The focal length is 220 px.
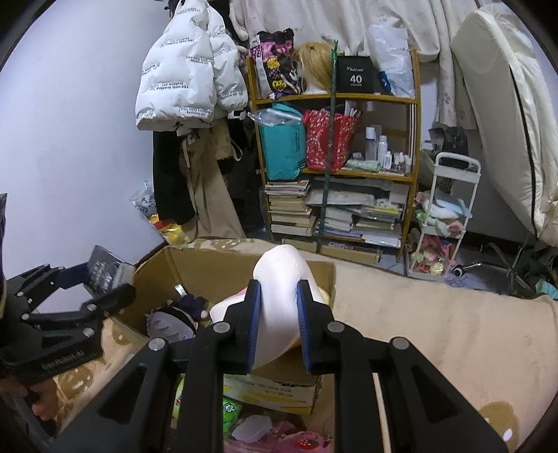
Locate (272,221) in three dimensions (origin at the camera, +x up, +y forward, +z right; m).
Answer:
(0.051, 1.082, -0.027)

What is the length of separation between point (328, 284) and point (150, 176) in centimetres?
113.8

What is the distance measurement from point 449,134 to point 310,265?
2.300 feet

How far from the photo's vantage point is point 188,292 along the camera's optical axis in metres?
0.33

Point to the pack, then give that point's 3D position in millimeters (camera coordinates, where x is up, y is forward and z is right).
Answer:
(104, 270), at (-35, 143, -155)

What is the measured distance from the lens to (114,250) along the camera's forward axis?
0.90 m

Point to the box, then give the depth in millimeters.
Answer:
[195,265], 291 millimeters

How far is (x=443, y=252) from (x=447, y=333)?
37.07 inches

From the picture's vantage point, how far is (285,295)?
117 mm

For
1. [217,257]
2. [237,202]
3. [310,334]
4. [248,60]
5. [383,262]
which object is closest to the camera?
[310,334]

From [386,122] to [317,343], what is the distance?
111.2 cm

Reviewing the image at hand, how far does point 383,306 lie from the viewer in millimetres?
293

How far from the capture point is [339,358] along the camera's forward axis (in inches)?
2.44

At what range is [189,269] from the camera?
0.30 m

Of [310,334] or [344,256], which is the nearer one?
[310,334]

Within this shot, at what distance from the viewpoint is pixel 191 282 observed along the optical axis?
0.31m

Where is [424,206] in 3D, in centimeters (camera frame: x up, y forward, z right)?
(9.8, 70.5, 57.8)

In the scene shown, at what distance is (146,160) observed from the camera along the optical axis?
3.157 feet

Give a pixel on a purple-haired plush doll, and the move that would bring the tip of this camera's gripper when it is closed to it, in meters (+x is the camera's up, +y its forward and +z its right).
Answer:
(177, 313), offset (-0.072, 0.119, -0.134)
